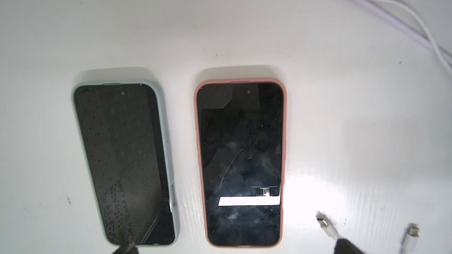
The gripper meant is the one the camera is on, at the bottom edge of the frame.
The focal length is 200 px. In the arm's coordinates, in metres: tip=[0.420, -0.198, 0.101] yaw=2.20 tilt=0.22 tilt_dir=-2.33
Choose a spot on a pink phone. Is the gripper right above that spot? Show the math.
Pink phone: pixel (240, 163)
Spot straight below the gripper: (241, 175)
Gap right in the picture ≈ -0.002 m
Gap up in the picture ≈ 0.010 m
Picture right, in the arm's axes = (cos(yaw), sin(yaw)) = (cos(2.20), sin(2.20)) = (-0.589, 0.808)
Picture up, in the arm's axes = (-sin(yaw), cos(yaw)) = (-0.808, -0.589)
Move = gap right * picture right + gap up * picture up = -0.002 * (-0.589, 0.808) + 0.010 * (-0.808, -0.589) = (-0.007, -0.008) m
Target = tip + move = (0.420, -0.198) + (-0.007, -0.008) = (0.413, -0.206) m
Distance to move = sqrt((-0.007)^2 + (-0.008)^2) = 0.011 m
Lined up (within 0.02 m)? 0.011 < 0.02, so yes
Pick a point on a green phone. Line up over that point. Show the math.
Green phone: pixel (124, 163)
Spot straight below the gripper: (241, 175)
Gap right in the picture ≈ -0.104 m
Gap up in the picture ≈ 0.007 m
Picture right, in the arm's axes = (cos(yaw), sin(yaw)) = (cos(2.20), sin(2.20)) = (-0.589, 0.808)
Picture up, in the arm's axes = (-sin(yaw), cos(yaw)) = (-0.808, -0.589)
Move = gap right * picture right + gap up * picture up = -0.104 * (-0.589, 0.808) + 0.007 * (-0.808, -0.589) = (0.056, -0.088) m
Target = tip + move = (0.420, -0.198) + (0.056, -0.088) = (0.476, -0.286) m
Distance to move = sqrt(0.056^2 + (-0.088)^2) = 0.104 m
Lined up already (within 0.02 m)? 0.104 >= 0.02, so no
